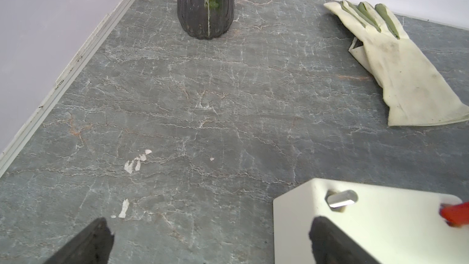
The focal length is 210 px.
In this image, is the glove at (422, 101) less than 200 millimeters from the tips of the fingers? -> no
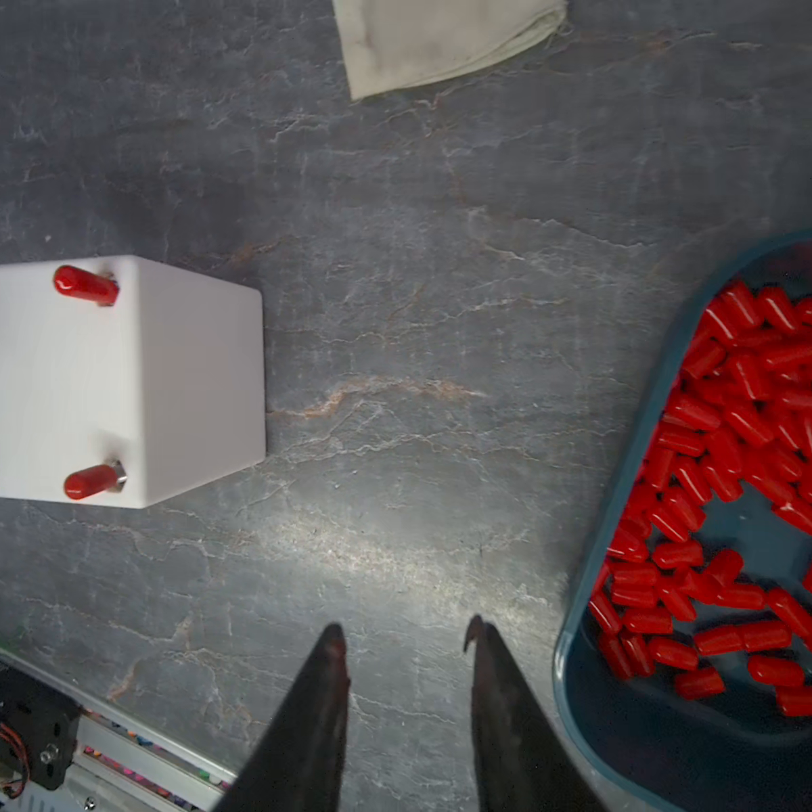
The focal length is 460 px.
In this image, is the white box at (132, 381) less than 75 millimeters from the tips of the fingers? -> no
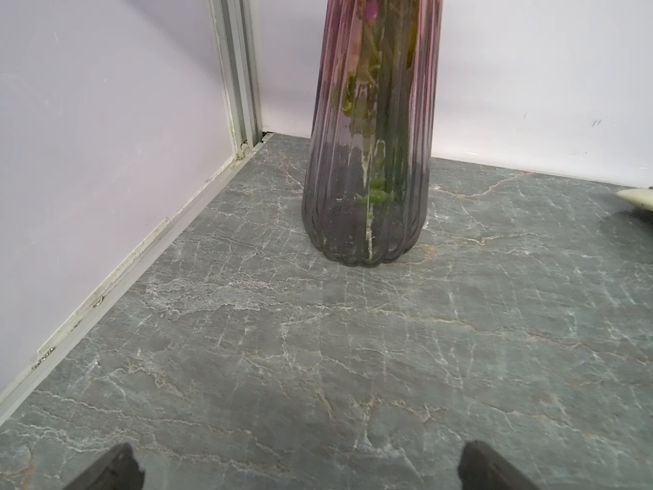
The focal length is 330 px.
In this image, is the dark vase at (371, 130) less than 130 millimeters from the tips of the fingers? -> no
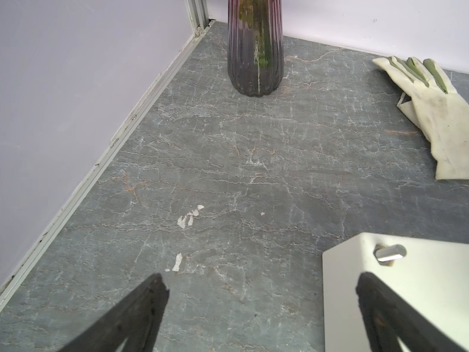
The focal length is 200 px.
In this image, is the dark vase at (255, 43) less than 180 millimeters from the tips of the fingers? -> no
